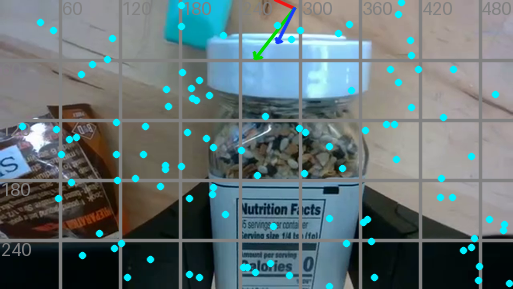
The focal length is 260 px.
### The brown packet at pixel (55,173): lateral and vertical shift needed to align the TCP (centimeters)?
The sideways and vertical offset from the gripper's axis to the brown packet at pixel (55,173) is 7.3 cm to the left and 1.8 cm up.

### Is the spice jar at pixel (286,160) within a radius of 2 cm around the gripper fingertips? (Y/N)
N

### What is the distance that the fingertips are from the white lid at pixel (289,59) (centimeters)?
Distance from the fingertips to the white lid at pixel (289,59): 6.6 cm.

